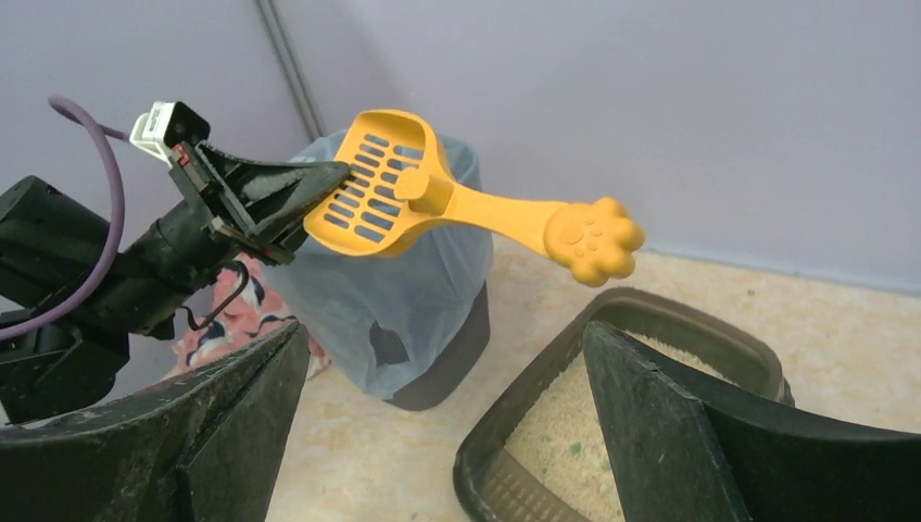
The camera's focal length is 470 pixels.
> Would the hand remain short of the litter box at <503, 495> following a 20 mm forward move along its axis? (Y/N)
Y.
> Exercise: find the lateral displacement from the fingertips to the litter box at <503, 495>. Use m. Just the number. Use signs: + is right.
0.047
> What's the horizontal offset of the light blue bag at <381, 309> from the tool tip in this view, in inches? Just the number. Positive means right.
-2.9
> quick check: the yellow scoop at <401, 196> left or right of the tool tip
left
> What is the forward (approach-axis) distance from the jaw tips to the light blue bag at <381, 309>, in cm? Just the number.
18.8
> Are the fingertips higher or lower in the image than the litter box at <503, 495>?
Higher.
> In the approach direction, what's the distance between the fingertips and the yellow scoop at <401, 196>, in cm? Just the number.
11.9
